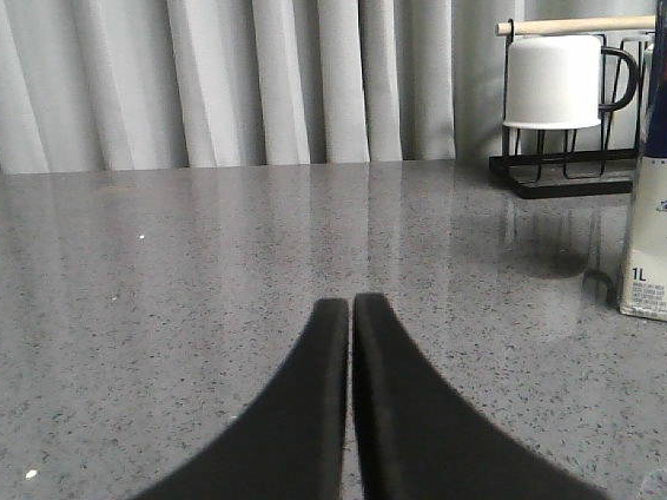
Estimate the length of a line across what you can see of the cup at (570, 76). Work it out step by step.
True size ≈ 8.8 cm
Endpoints: (570, 35), (570, 129)
Apparent size = 129 − 35 = 94 px
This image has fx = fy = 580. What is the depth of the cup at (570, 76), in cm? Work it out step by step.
Distance = focal length × true size ÷ apparent size = 580 × 8.8 ÷ 94 = 54.3 cm
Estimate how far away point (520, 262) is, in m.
0.462
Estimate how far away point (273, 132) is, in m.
0.784
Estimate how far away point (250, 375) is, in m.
0.330
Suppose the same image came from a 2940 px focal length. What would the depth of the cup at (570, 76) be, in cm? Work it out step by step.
Distance = focal length × true size ÷ apparent size = 2940 × 8.8 ÷ 94 = 275.2 cm
